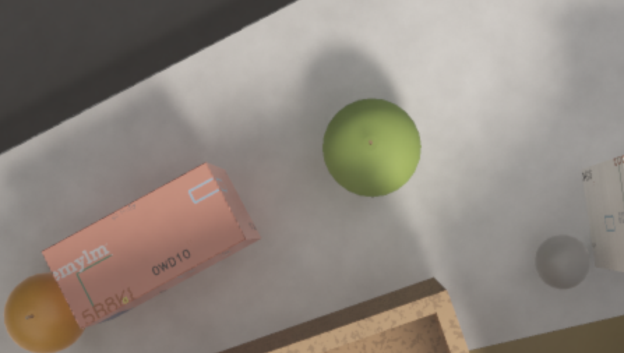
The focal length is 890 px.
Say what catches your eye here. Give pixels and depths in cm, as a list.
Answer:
- ball (561, 261): 66.5 cm

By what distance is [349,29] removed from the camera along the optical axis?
0.733 metres

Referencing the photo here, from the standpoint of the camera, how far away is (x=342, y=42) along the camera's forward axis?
733 millimetres

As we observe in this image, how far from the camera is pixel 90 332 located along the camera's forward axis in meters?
0.736

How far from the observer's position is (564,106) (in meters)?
0.714

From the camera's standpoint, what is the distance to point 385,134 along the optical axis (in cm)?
65.6

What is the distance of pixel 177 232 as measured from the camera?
65.5cm

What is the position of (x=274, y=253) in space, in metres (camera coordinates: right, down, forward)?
(-0.030, 0.062, 0.727)

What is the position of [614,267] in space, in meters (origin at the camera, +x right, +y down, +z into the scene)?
(0.220, 0.066, 0.639)

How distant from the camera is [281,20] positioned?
739 millimetres

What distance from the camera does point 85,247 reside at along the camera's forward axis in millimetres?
661

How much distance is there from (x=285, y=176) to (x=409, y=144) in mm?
118
